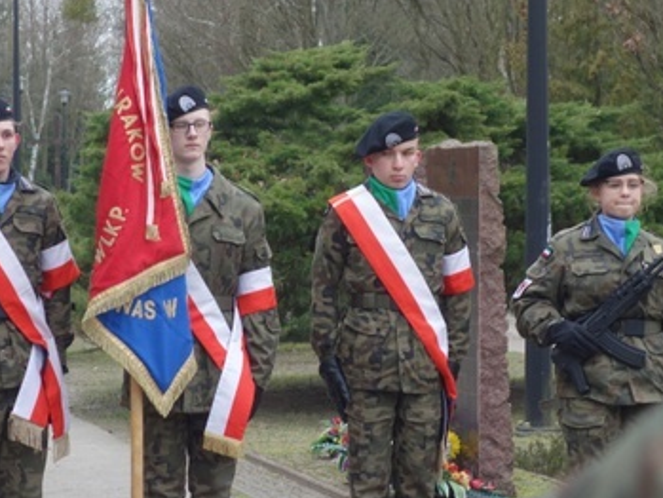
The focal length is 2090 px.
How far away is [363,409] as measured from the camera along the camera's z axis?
322 inches

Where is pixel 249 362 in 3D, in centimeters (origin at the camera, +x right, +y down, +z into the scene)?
(-32, 44, 819)

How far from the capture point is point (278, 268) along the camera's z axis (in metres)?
15.6

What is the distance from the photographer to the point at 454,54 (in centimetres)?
3052

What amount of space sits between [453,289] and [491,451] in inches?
115

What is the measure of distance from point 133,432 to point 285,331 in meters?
8.37

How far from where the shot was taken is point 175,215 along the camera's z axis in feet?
26.5

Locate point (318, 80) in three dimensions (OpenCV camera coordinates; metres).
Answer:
(-0.11, -1.41, 17.52)

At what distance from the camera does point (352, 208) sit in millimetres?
8237

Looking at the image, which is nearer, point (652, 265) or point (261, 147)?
point (652, 265)

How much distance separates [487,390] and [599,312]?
3056 mm

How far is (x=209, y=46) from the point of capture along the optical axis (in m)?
37.3

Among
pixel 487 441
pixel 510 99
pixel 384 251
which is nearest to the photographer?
pixel 384 251

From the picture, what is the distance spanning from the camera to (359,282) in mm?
8225

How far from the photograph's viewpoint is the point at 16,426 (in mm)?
7686

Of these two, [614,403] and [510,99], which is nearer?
[614,403]

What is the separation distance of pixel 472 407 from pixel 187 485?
2680 mm

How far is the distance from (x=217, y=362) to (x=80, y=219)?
31.1ft

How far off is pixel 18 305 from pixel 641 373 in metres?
2.42

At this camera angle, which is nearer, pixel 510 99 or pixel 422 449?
pixel 422 449

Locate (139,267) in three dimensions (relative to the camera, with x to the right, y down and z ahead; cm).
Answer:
(-74, 7, 809)

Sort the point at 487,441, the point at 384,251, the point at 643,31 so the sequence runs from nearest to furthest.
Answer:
the point at 384,251 → the point at 487,441 → the point at 643,31

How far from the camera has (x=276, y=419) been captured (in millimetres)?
16087
